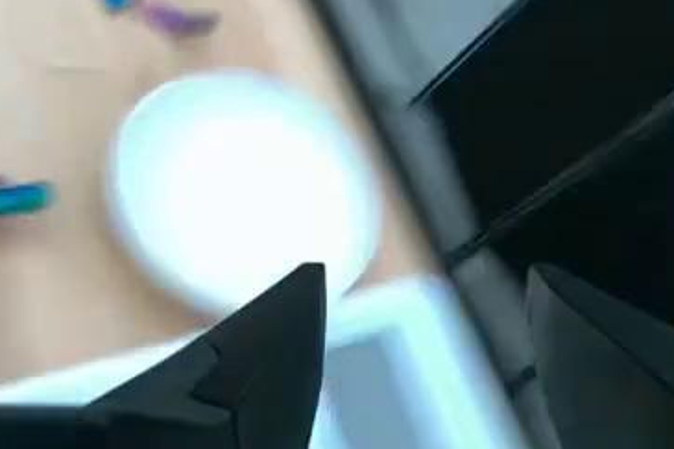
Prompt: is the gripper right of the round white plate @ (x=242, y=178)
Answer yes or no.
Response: Yes

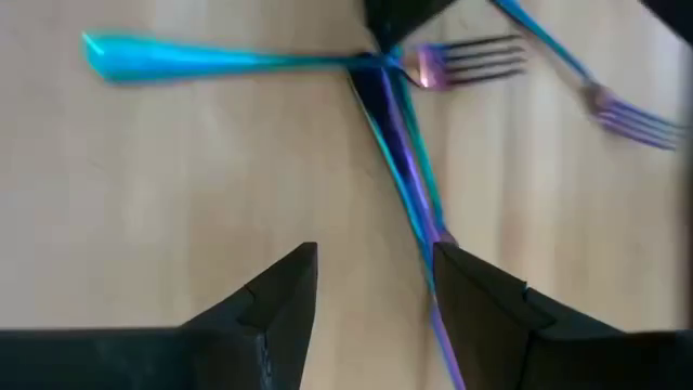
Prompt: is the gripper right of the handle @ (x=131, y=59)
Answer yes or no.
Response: Yes

